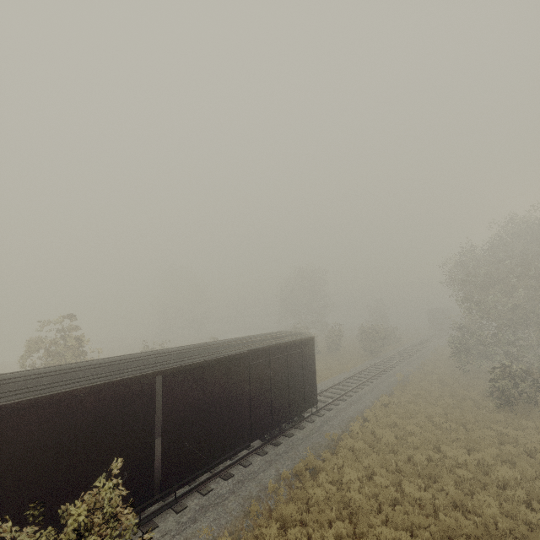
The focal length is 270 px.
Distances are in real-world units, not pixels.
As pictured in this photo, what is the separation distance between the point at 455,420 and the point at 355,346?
28.7 m

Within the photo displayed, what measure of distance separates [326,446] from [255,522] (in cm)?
532

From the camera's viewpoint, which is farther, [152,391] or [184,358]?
[184,358]

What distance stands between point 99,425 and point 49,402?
136 cm

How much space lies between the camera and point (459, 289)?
26.1 metres

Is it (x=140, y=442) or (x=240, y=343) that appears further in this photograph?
(x=240, y=343)

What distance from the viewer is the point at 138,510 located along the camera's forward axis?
24.0ft

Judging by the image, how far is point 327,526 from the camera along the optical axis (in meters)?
8.84

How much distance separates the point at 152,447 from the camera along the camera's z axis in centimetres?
787

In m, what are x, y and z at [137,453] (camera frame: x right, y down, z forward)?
(-3.71, 5.12, 7.54)

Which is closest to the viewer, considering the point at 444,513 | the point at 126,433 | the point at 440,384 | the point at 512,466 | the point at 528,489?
the point at 126,433

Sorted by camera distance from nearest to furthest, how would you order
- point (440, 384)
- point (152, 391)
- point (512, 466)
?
point (152, 391)
point (512, 466)
point (440, 384)

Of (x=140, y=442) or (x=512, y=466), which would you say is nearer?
(x=140, y=442)

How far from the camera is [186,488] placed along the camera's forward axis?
32.9ft

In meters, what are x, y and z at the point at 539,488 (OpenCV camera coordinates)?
(9.88, 8.03, 9.90)

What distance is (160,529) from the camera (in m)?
8.17

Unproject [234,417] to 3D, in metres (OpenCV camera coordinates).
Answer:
(-1.37, 5.64, 10.34)

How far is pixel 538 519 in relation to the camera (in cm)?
855

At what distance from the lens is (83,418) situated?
264 inches

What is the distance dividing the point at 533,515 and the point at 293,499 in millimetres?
7560

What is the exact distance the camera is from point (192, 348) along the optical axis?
34.9ft

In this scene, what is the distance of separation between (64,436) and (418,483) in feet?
39.7
